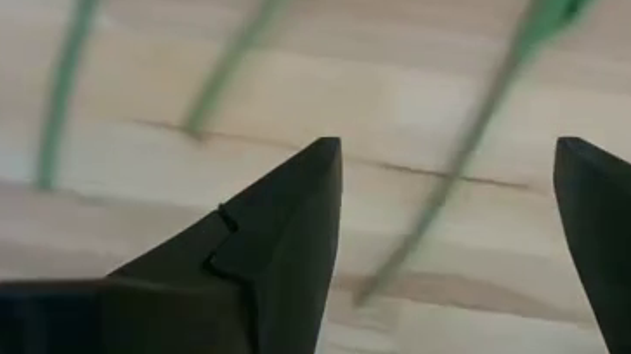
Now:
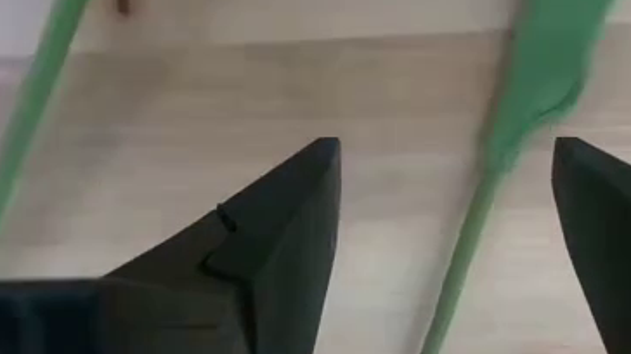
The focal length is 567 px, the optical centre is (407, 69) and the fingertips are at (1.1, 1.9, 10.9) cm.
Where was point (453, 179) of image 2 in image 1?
[492, 57]
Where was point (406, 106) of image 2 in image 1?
[473, 7]
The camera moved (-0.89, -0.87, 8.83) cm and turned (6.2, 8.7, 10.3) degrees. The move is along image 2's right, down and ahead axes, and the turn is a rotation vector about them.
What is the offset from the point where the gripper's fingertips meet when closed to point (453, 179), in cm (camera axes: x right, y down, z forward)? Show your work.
Same point in image 1: (492, 57)
Lens distortion: small
With the camera's turn undone = (492, 57) rotated by (-6.2, -8.7, -10.3) degrees = (408, 111)
Parallax in y = 111 - 179 = -68 px
Pixels from centre = 111 - 69 = 42 px
Depth = (focal length * move down - pixels from centre * move ahead) / parallax = (567 * (-0.87) - 42 * 8.83) / (-68) = (-493.29 - 370.86) / (-68) = -864.15 / (-68) = 12.7 cm
Right of the camera = (x - centre x) * depth / focal length = (453 - 407) * 12.7 / 567 = 1.0 cm
Down from the camera = (y - centre y) * depth / focal length = (179 - 69) * 12.7 / 567 = 2.5 cm
From the fingertips = (right, down, depth) - fingertips = (1.0, 2.5, 12.7) - (1.1, 1.9, 10.9) = (-0.1, 0.6, 1.8) cm
Between the fingers? maybe
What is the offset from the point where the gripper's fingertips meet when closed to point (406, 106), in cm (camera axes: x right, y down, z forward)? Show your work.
Same point in image 1: (473, 7)
Lens distortion: small
With the camera's turn undone = (473, 7) rotated by (-6.2, -8.7, -10.3) degrees = (380, 66)
Parallax in y = 66 - 106 = -40 px
Pixels from centre = 66 - 69 = -3 px
Depth = (focal length * move down - pixels from centre * move ahead) / parallax = (567 * (-0.87) - (-3) * 8.83) / (-40) = (-493.29 - (-26.49)) / (-40) = -466.8 / (-40) = 11.7 cm
Right of the camera = (x - centre x) * depth / focal length = (406 - 407) * 11.7 / 567 = 0.0 cm
Down from the camera = (y - centre y) * depth / focal length = (106 - 69) * 11.7 / 567 = 0.8 cm
From the fingertips = (right, down, depth) - fingertips = (0.0, 0.8, 11.7) - (1.1, 1.9, 10.9) = (-1.1, -1.1, 0.8) cm
Between the fingers? maybe
